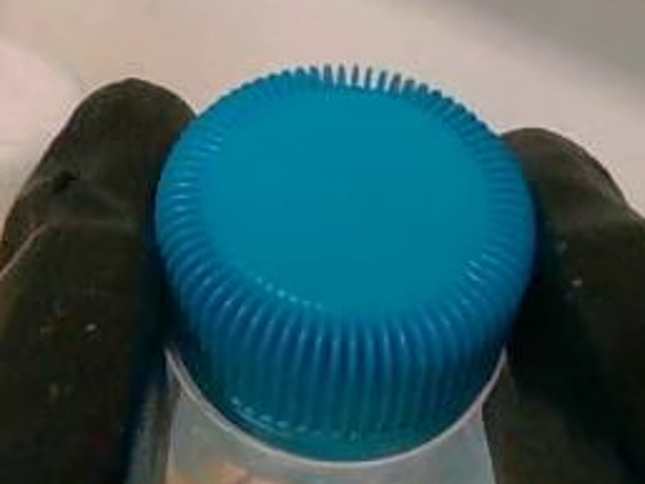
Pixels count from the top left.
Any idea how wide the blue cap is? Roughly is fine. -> 1 inch
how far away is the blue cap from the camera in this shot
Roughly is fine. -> 3 inches
